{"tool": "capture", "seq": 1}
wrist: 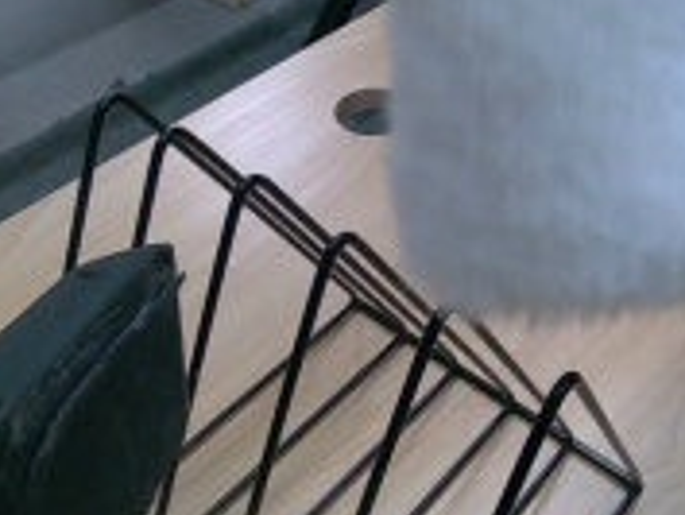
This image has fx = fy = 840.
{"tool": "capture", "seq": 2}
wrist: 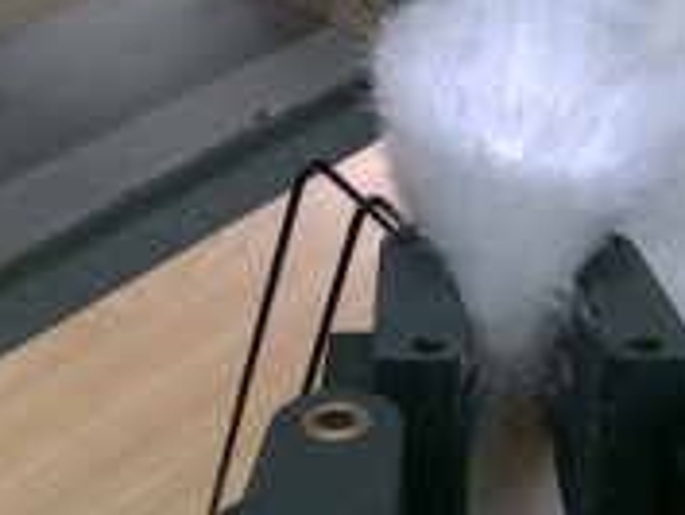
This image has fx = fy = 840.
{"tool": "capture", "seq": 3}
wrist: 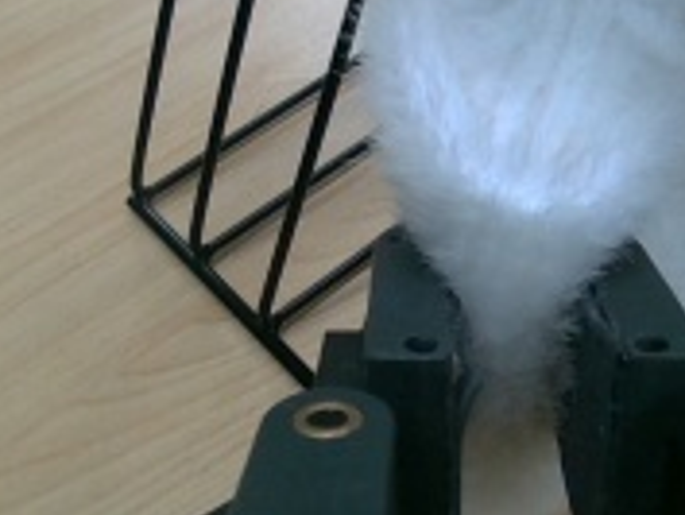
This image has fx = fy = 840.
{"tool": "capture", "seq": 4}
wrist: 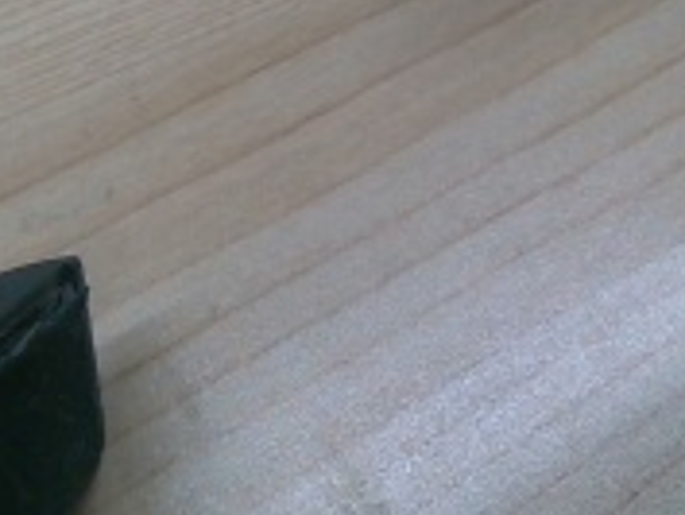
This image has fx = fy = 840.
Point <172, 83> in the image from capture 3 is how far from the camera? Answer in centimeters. 28.7
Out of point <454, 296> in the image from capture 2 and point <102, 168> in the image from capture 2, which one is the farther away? point <102, 168> in the image from capture 2
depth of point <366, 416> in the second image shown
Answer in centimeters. 7.2
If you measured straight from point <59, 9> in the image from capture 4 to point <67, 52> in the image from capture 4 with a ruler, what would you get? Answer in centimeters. 0.8
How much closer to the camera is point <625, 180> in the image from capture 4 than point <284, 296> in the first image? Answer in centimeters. 31.4
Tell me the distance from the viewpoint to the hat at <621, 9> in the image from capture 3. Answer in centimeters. 8.7
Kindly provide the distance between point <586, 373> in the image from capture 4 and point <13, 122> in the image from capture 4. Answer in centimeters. 8.6
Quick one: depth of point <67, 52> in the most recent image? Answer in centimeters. 12.8
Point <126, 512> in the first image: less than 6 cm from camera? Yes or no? No
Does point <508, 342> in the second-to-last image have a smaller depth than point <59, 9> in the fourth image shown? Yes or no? Yes
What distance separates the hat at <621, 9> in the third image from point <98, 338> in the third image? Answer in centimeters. 17.6
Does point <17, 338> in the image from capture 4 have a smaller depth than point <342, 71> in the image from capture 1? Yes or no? Yes
